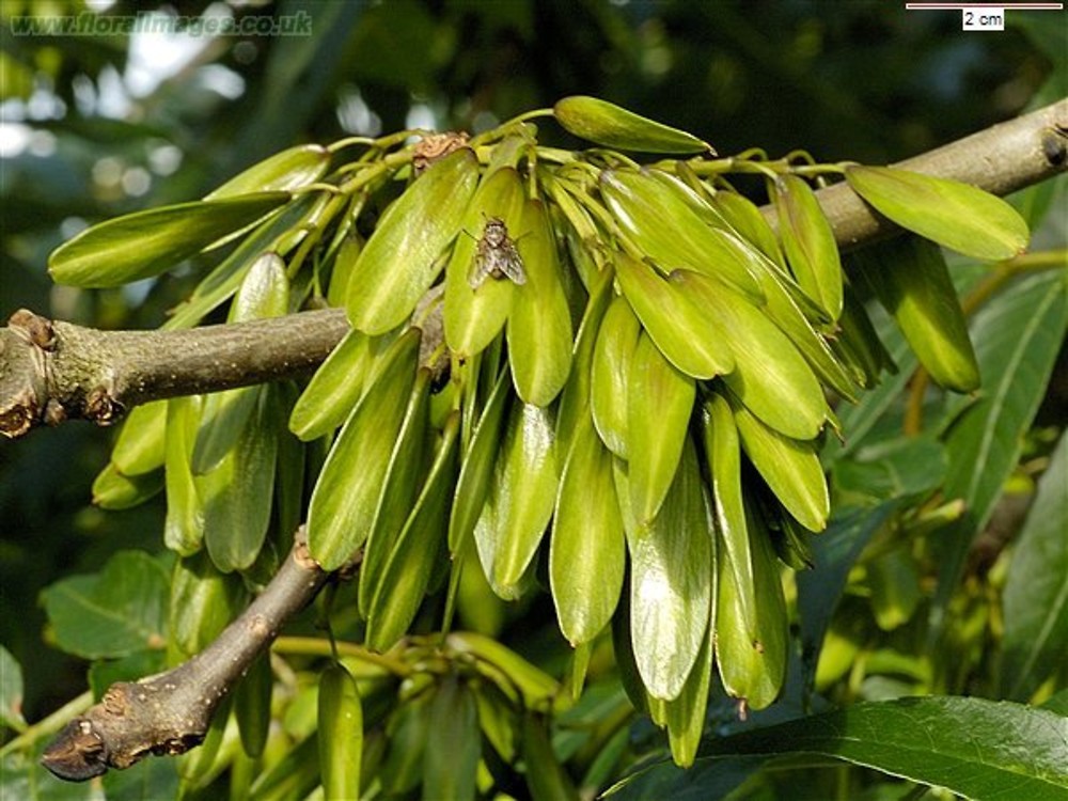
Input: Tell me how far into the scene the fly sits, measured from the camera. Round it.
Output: 0.32m
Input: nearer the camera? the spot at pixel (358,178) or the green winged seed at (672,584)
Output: the green winged seed at (672,584)
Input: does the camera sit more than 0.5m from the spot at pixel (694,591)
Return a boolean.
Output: false
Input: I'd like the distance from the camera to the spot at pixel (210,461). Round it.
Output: 0.35m
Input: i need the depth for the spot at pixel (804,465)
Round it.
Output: 0.31m
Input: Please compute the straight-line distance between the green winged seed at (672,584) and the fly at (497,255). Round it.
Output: 0.05m
